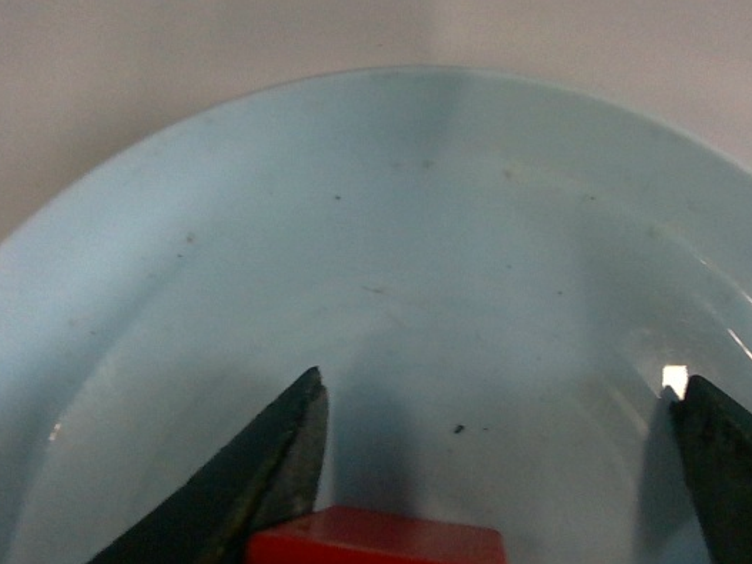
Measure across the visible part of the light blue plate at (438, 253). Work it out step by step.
Physical size ~ 8.3 cm
Endpoints: (438, 69), (438, 517)
Apparent size = 517 - 69 = 448 px
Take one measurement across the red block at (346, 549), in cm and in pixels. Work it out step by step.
Physical size ~ 3.5 cm
Endpoints: (247, 549), (502, 549)
Apparent size = 502 - 247 = 255 px
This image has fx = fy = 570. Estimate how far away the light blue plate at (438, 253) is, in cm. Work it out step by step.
Distance = focal length * physical size / apparent size = 570 * 8.3 / 448 = 10.6 cm
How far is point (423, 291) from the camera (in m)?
0.111
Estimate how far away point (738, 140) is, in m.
0.118
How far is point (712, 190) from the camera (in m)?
0.105
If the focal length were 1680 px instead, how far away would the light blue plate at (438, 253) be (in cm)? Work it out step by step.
Distance = focal length * physical size / apparent size = 1680 * 8.3 / 448 = 31.1 cm
